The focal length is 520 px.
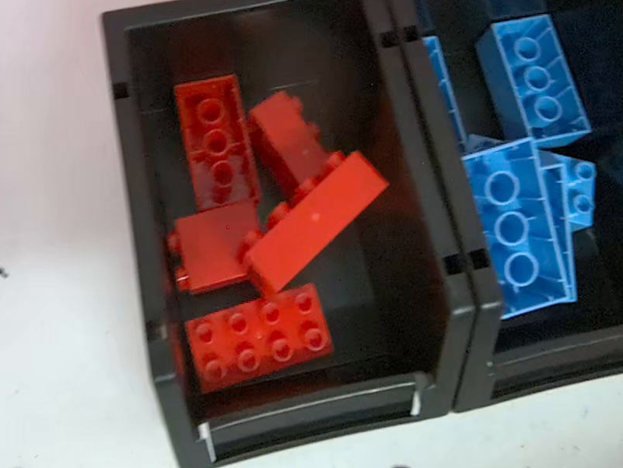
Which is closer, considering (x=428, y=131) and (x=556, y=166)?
(x=428, y=131)

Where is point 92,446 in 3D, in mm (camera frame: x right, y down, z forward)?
(-106, 96, 243)

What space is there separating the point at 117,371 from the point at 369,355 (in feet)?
0.414

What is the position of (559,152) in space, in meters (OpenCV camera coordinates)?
(0.129, -0.042, 0.313)

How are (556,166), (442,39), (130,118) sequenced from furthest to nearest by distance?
(442,39), (556,166), (130,118)

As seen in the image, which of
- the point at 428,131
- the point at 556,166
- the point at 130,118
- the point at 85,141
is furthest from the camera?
the point at 85,141

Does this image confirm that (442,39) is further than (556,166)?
Yes

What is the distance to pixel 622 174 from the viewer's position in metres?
0.285

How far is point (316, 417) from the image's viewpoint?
0.231 metres

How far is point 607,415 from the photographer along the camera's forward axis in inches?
11.67

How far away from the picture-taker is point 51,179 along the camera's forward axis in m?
0.261

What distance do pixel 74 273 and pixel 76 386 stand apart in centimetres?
5.3

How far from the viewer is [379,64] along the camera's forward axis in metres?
0.221

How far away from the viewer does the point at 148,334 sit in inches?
7.24

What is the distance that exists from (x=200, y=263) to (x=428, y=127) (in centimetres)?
11.0

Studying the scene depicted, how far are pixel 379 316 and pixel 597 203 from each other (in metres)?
0.126

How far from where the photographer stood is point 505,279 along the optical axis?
0.774 feet

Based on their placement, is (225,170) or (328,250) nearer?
(225,170)

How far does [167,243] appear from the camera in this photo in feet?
0.724

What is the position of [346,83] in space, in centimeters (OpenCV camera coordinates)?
(1.5, -6.9, 26.1)

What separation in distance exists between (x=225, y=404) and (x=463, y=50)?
8.86 inches

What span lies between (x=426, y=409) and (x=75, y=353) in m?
0.166

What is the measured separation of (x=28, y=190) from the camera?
0.844ft
